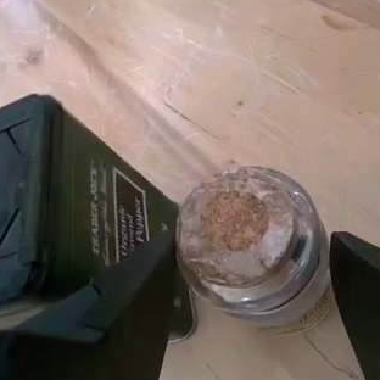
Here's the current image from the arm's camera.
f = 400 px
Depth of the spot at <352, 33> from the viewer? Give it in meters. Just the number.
0.177
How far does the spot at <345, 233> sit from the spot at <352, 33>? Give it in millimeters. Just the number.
118
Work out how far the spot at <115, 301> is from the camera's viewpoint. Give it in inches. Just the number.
2.7
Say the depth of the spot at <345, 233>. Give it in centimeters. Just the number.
10.1
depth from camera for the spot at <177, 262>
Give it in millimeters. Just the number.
101
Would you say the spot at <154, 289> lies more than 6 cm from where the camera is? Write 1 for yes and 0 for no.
1
